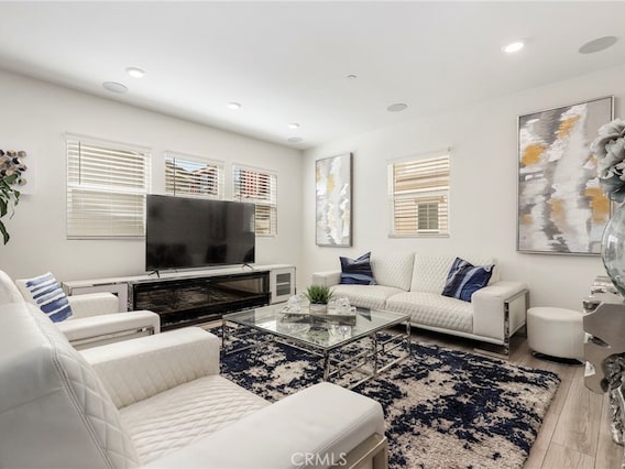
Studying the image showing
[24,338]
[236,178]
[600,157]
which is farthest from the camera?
[236,178]

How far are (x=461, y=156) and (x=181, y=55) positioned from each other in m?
3.25

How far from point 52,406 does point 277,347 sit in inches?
101

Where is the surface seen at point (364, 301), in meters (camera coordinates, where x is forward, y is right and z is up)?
(3.68, 0.58, -0.75)

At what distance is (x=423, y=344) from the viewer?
3.22 metres

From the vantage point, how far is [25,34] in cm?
239

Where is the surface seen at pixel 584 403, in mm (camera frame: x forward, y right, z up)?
(2118, 1700, -1058)

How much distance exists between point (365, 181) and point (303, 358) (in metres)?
2.98

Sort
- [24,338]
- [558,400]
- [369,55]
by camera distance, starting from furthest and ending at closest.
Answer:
1. [369,55]
2. [558,400]
3. [24,338]

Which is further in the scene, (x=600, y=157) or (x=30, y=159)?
(x=30, y=159)

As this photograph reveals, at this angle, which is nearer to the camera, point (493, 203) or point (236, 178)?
point (493, 203)

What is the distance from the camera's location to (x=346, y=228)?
16.7ft

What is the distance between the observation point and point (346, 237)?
16.7 feet

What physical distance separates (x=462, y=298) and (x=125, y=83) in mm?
4078

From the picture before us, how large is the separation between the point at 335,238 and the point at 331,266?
0.49 metres

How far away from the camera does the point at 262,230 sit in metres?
5.23

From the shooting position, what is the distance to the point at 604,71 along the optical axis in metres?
3.14

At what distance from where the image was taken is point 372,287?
4.06 m

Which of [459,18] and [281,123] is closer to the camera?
[459,18]

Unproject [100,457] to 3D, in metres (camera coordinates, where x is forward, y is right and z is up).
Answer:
(0.61, -0.41, -0.43)

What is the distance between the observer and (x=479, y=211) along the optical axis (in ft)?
12.7

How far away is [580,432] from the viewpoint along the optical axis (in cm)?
182

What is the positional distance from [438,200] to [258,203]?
2.67m
